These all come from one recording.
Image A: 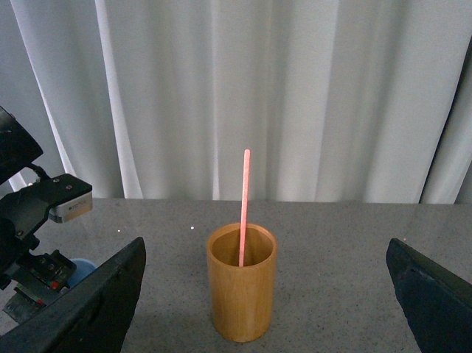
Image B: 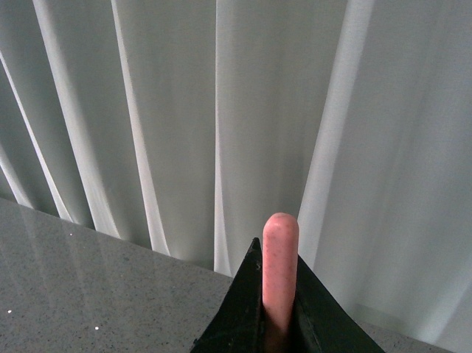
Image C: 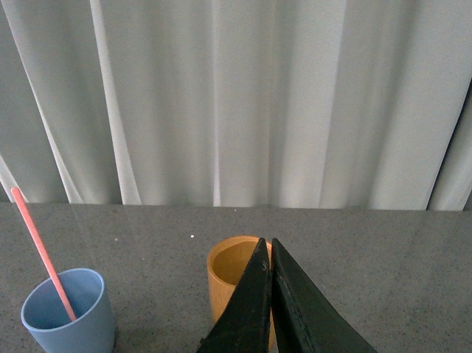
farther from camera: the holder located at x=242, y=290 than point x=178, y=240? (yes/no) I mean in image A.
no

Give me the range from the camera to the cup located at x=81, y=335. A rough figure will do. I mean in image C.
Roughly 29 cm from the viewpoint.

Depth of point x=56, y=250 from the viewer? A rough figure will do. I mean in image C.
Around 52 cm.

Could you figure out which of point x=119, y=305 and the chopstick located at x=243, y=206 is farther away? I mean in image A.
It would be the chopstick located at x=243, y=206.

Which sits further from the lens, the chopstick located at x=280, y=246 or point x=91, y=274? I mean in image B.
It would be point x=91, y=274.

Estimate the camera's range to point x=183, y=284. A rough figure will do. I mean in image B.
Estimated at 51 cm.

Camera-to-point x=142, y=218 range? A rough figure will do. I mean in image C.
It's 60 cm away.

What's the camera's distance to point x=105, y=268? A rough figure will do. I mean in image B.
Looks like 54 cm.

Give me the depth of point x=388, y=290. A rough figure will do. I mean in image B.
Approximately 44 cm.

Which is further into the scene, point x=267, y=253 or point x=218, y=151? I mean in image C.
Point x=218, y=151 is deeper.

